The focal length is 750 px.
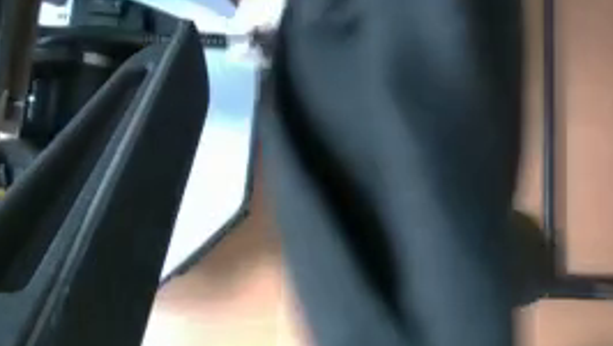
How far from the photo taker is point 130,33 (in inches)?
43.00

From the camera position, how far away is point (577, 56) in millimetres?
1307

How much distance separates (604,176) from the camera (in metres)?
1.294

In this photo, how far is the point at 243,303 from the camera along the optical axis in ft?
4.310

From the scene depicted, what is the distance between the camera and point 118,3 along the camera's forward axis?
1.110 metres
